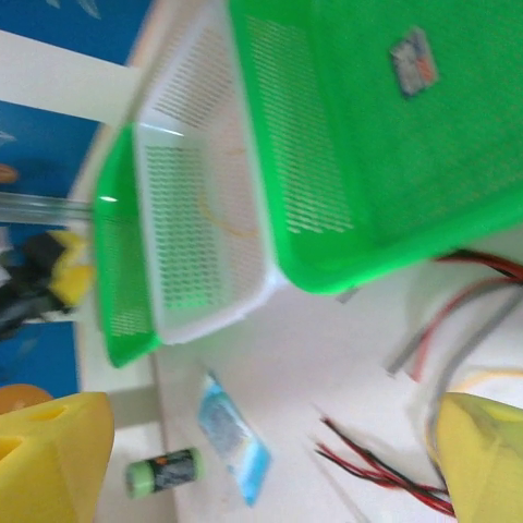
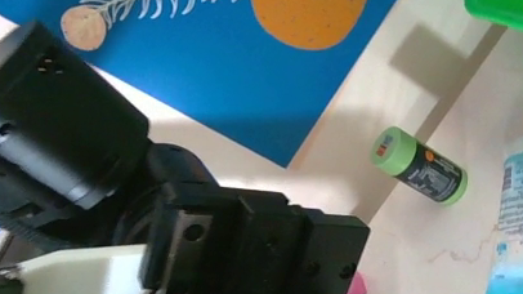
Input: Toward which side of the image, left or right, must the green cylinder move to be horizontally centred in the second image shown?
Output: left
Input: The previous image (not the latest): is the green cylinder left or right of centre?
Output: left
